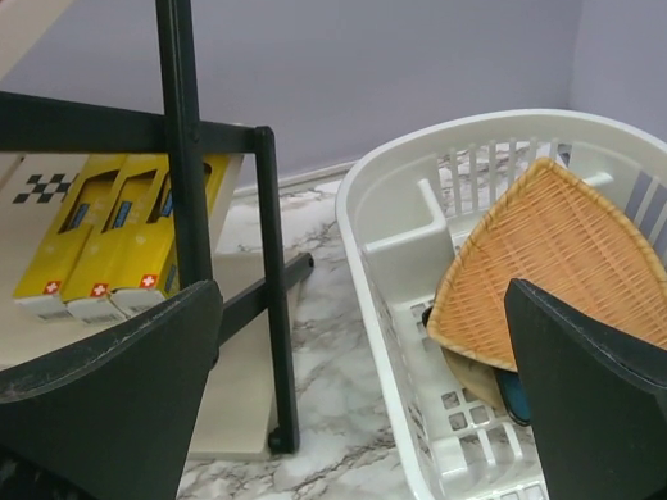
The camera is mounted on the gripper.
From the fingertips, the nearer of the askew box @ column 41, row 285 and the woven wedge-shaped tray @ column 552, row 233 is the askew box.
